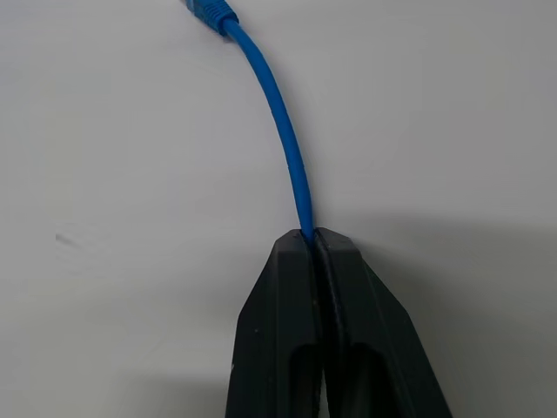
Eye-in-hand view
* **the surface at 358,233 distance to camera (cm):** 9.7
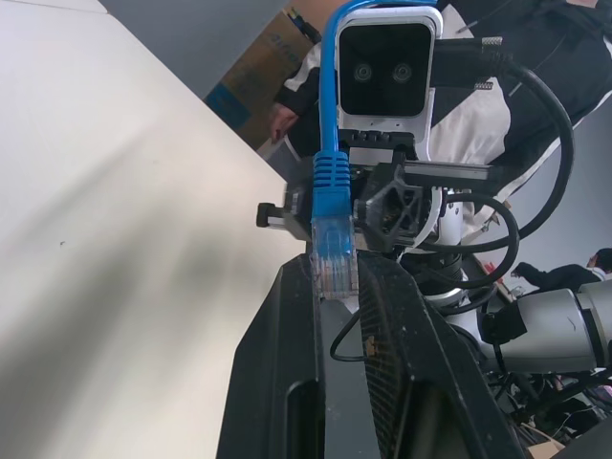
* **the surface at 147,61 distance to camera (cm):** 62.3
